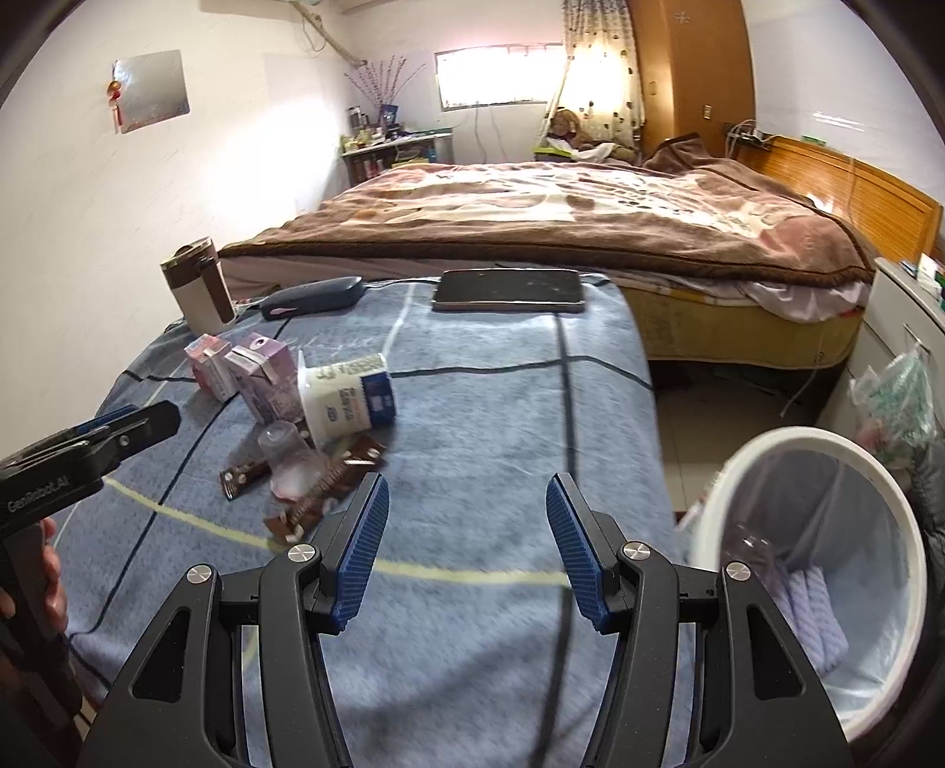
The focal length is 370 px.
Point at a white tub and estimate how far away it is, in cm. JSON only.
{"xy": [346, 402], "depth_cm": 22.6}
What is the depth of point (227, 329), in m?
0.423
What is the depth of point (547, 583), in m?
0.157
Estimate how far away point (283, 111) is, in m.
1.454
